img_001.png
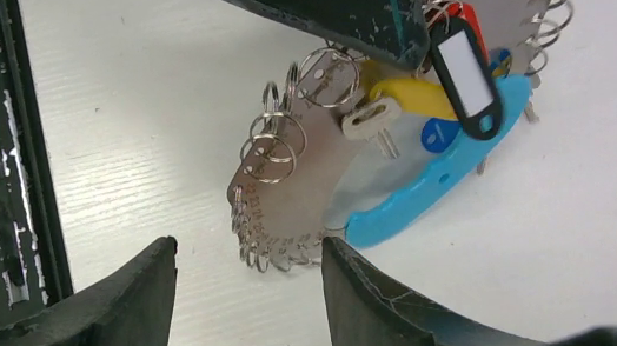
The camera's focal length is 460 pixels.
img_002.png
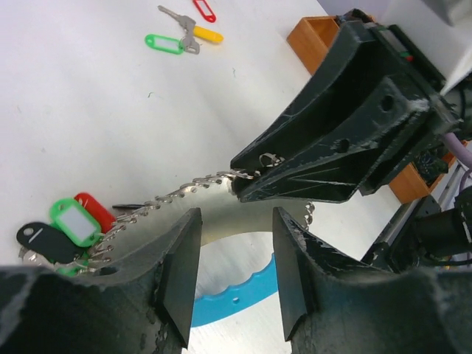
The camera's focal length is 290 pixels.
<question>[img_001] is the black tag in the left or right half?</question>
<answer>right</answer>
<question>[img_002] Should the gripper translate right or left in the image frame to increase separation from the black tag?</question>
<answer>right</answer>
